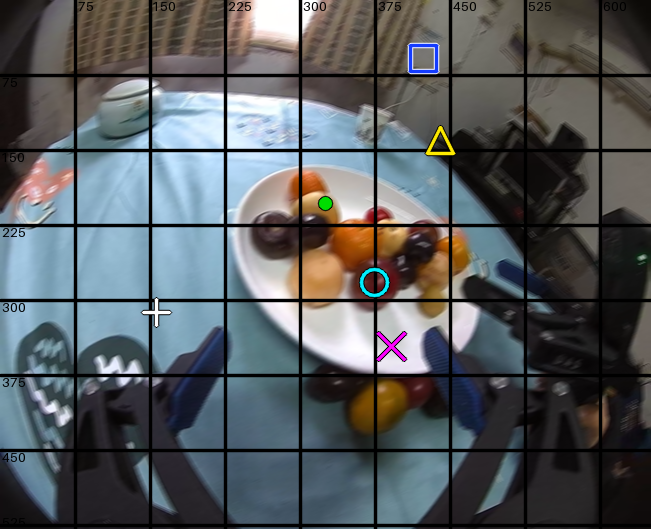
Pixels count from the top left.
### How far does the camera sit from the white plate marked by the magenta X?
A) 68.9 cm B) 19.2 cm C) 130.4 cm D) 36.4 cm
B) 19.2 cm

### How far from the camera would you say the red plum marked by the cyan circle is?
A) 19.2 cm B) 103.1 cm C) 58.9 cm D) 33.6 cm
A) 19.2 cm

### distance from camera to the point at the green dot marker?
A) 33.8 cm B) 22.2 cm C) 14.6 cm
B) 22.2 cm

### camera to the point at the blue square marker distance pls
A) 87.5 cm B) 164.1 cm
A) 87.5 cm

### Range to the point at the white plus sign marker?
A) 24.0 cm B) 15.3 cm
B) 15.3 cm

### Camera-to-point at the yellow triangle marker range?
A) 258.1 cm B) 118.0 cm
B) 118.0 cm

